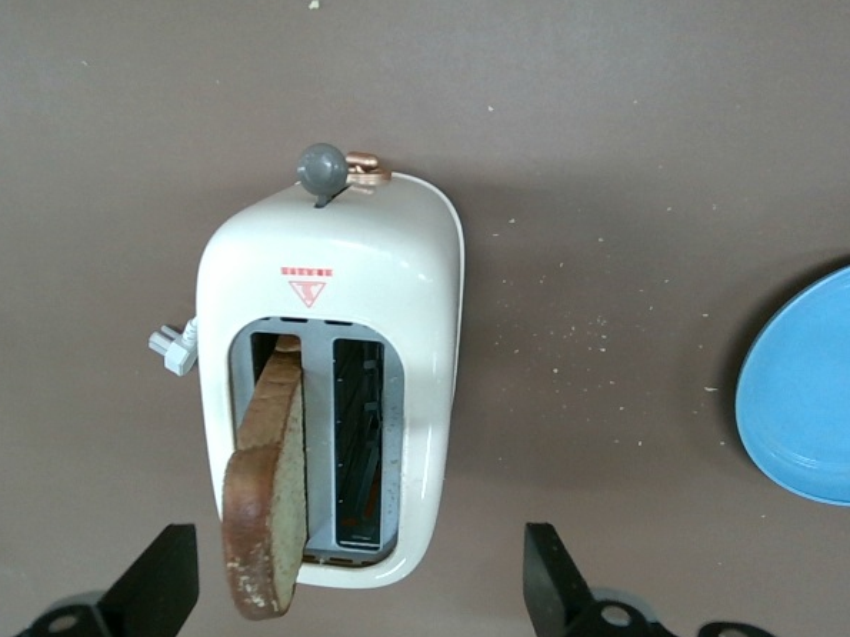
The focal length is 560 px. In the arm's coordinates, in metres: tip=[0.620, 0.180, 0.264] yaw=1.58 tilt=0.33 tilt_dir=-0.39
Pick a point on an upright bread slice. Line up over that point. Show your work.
Upright bread slice: pixel (267, 506)
Where the gripper would land: (405, 370)
Error right in the image ≈ -0.048 m
Error up in the image ≈ -0.031 m
Image right, in the arm's axes = (cos(yaw), sin(yaw)) = (cos(1.58), sin(1.58)) = (-0.009, 1.000)
Image up, in the arm's axes = (-sin(yaw), cos(yaw)) = (-1.000, -0.009)
Move = error right × image right + error up × image up = -0.048 × (-0.009, 1.000) + (-0.031) × (-1.000, -0.009) = (0.031, -0.048) m
Goal = tip + move = (0.620, 0.180) + (0.031, -0.048) = (0.651, 0.132) m
Distance to move = √(0.031² + (-0.048)²) = 0.057 m
Already lined up (within 0.02 m)? 0.057 ≥ 0.02, so no
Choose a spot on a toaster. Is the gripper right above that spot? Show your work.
Toaster: pixel (422, 320)
Where the gripper would land: (405, 370)
Error right in the image ≈ 0.008 m
Error up in the image ≈ 0.025 m
Image right, in the arm's axes = (cos(yaw), sin(yaw)) = (cos(1.58), sin(1.58)) = (-0.009, 1.000)
Image up, in the arm's axes = (-sin(yaw), cos(yaw)) = (-1.000, -0.009)
Move = error right × image right + error up × image up = 0.008 × (-0.009, 1.000) + 0.025 × (-1.000, -0.009) = (-0.025, 0.008) m
Goal = tip + move = (0.620, 0.180) + (-0.025, 0.008) = (0.595, 0.188) m
Distance to move = √((-0.025)² + 0.008²) = 0.026 m
Lined up (within 0.02 m)? 0.026 ≥ 0.02, so no
